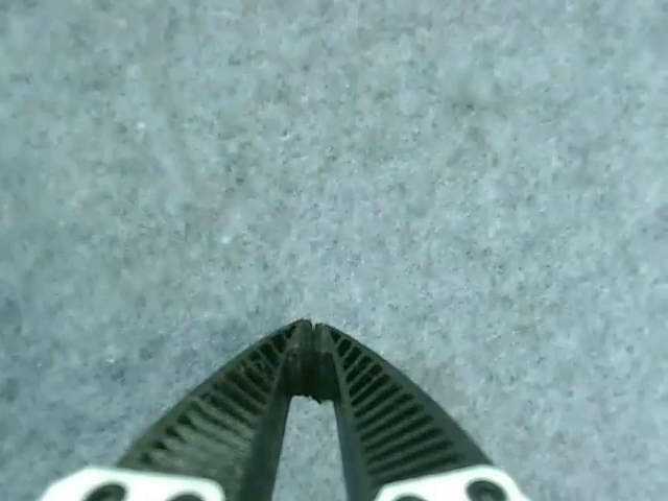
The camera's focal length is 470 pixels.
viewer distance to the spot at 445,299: 14.0 cm
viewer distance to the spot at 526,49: 15.0 cm
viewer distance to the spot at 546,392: 13.7 cm
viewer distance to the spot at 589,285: 14.2 cm
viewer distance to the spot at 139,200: 14.2 cm
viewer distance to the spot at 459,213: 14.3 cm
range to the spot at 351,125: 14.6 cm
